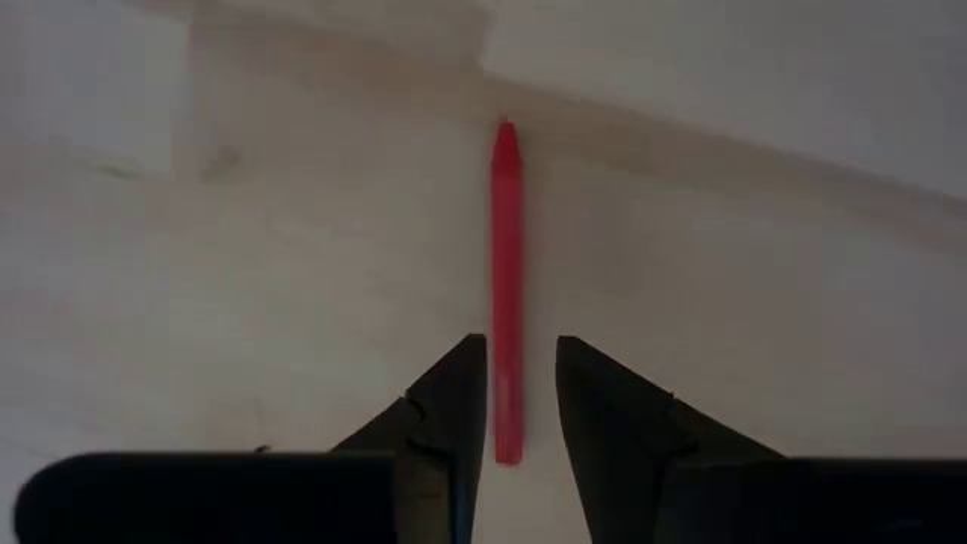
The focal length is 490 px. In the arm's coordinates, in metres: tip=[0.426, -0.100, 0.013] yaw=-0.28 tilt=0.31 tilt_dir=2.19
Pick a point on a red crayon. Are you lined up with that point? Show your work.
Red crayon: pixel (506, 287)
Spot straight below the gripper: (545, 334)
Offset right in the image ≈ -0.010 m
Offset up in the image ≈ 0.013 m
Image right, in the arm's axes = (cos(yaw), sin(yaw)) = (cos(-0.28), sin(-0.28)) = (0.961, -0.276)
Image up, in the arm's axes = (-sin(yaw), cos(yaw)) = (0.276, 0.961)
Move = offset right × image right + offset up × image up = -0.010 × (0.961, -0.276) + 0.013 × (0.276, 0.961) = (-0.006, 0.015) m
New position = tip + move = (0.426, -0.100) + (-0.006, 0.015) = (0.420, -0.085) m
Distance to move = √((-0.006)² + 0.015²) = 0.016 m
Lined up (within 0.02 m)? 0.016 < 0.02, so yes
